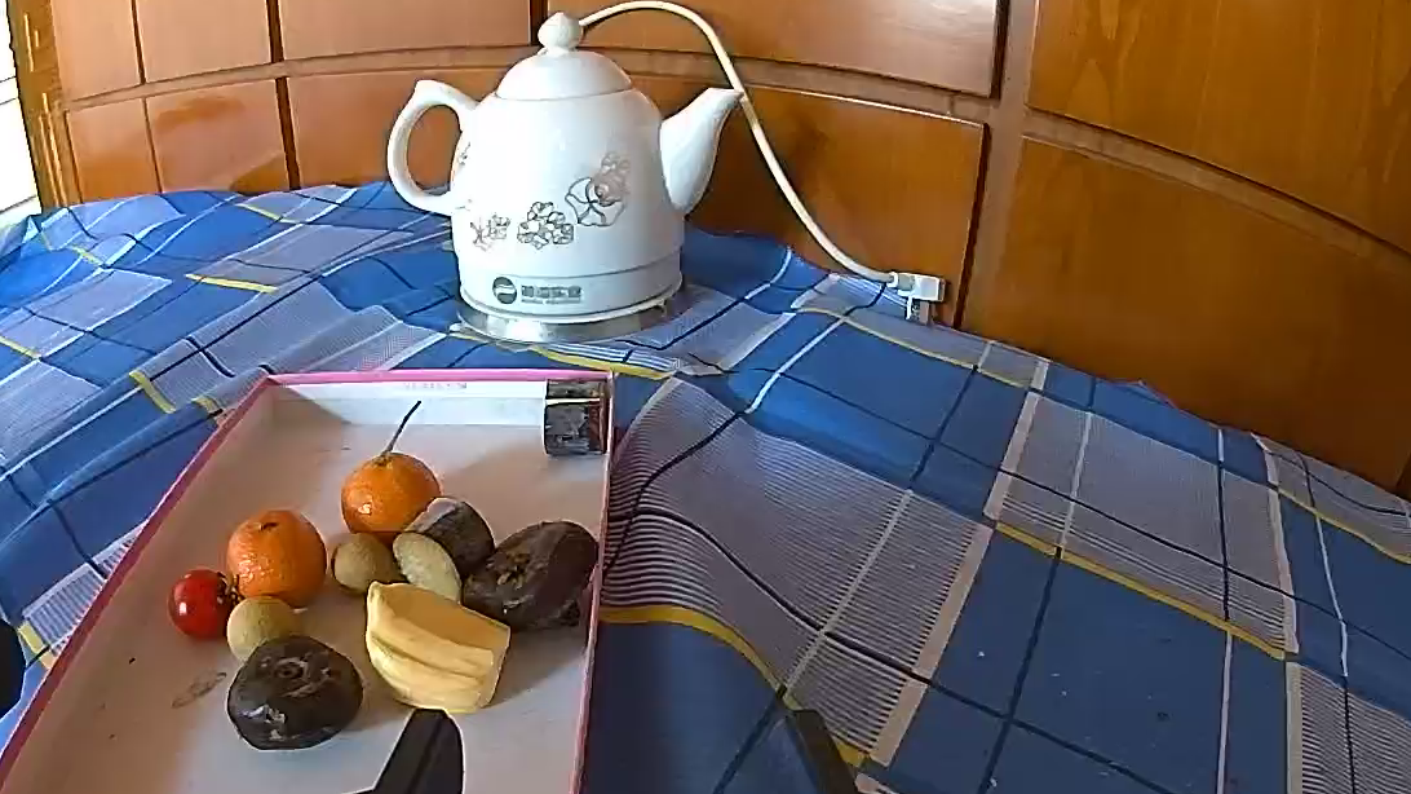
Does moving the yellow ridged fruit at pixel 434,647 a short way to the left in the image take it farther from the red tomato at pixel 200,601?
=> no
Suppose the white flowered kettle and the yellow ridged fruit at pixel 434,647 traded spots. Would the white flowered kettle then be farther from the camera than the yellow ridged fruit at pixel 434,647?
=> no
If the image is turned a quarter turn counterclockwise, does the yellow ridged fruit at pixel 434,647 end up higher or lower than the red tomato at pixel 200,601?
=> higher
If the true camera distance of the yellow ridged fruit at pixel 434,647 were mistakenly recorded as the distance of the white flowered kettle, would the recorded value for the white flowered kettle be too low or too high?
=> too low
